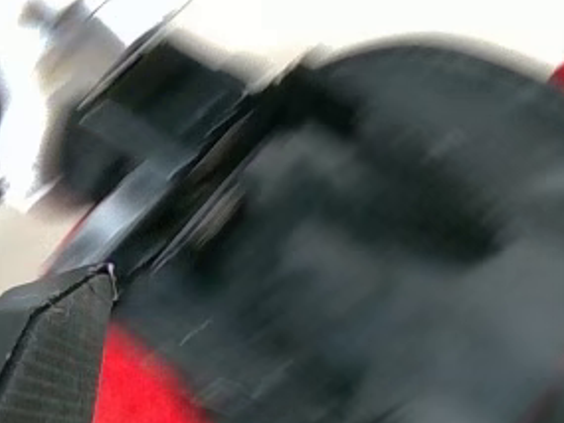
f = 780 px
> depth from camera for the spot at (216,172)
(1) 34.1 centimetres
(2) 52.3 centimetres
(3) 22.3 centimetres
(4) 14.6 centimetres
3
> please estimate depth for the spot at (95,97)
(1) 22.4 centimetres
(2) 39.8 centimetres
1
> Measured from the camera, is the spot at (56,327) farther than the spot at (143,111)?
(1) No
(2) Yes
1
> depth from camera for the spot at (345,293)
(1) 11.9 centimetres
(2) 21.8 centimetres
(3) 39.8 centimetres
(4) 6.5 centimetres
2
